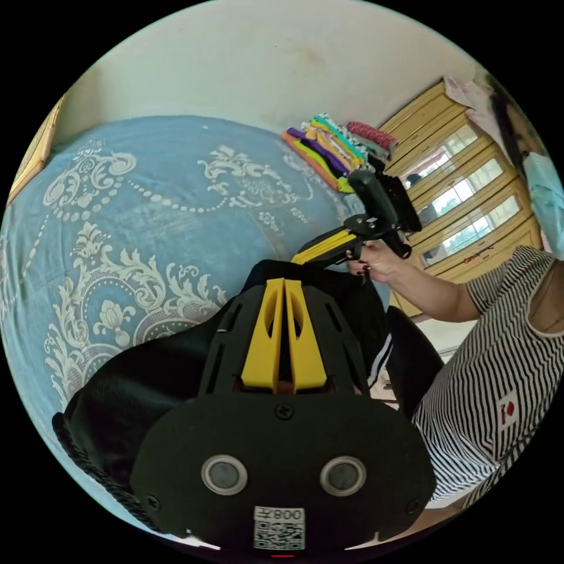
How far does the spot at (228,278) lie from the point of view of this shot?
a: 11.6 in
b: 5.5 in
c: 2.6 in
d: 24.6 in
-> a
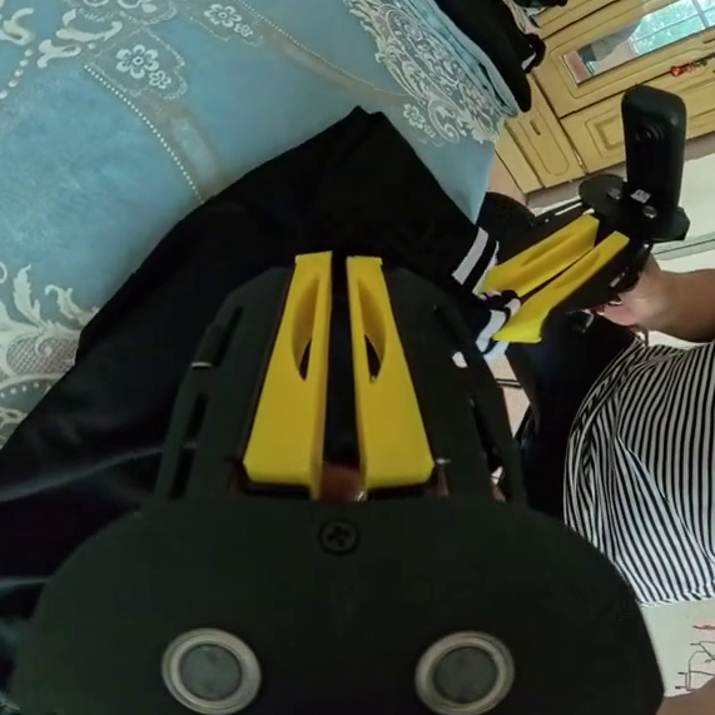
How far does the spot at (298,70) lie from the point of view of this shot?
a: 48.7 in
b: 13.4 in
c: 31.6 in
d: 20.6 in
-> b
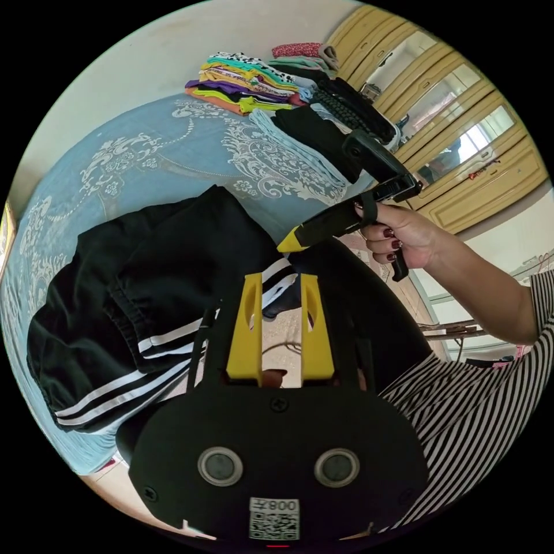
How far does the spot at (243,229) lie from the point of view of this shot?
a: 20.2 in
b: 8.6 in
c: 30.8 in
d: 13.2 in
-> d
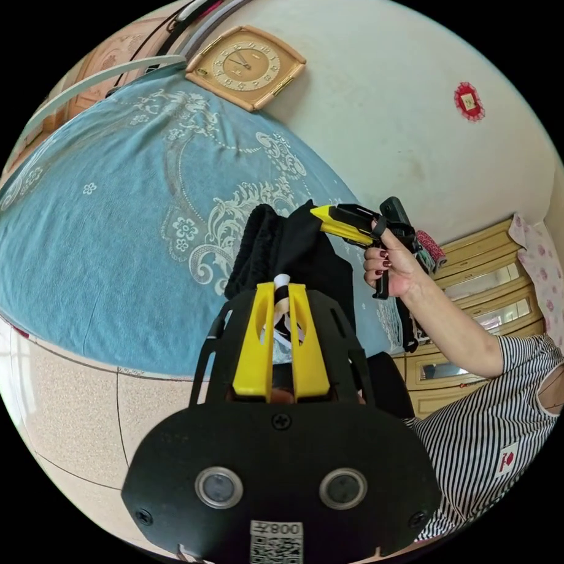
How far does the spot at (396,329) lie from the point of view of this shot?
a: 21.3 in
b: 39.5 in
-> b
